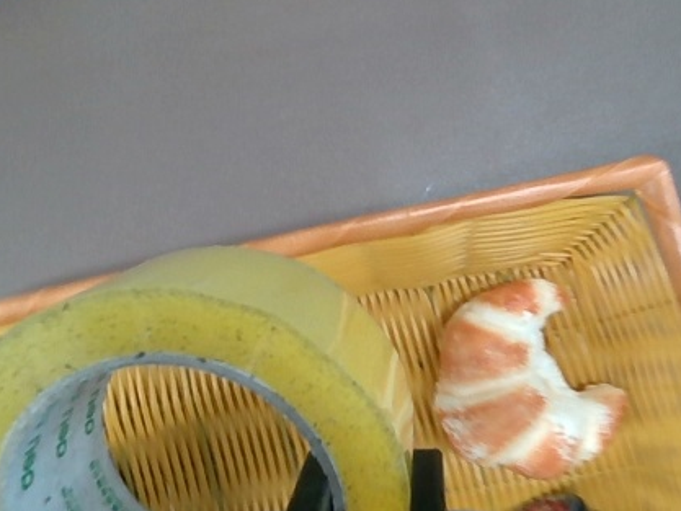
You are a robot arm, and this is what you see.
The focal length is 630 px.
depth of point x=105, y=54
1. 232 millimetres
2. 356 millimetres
2.
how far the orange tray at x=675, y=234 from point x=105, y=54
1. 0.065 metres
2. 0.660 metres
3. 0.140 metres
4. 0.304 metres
4.
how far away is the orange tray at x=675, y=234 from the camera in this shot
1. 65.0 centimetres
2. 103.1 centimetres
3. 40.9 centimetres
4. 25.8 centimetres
4.
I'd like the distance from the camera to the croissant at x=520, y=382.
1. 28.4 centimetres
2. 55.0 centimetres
1.
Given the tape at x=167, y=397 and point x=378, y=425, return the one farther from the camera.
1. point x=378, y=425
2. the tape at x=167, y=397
2.
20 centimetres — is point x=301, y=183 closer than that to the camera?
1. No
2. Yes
1.
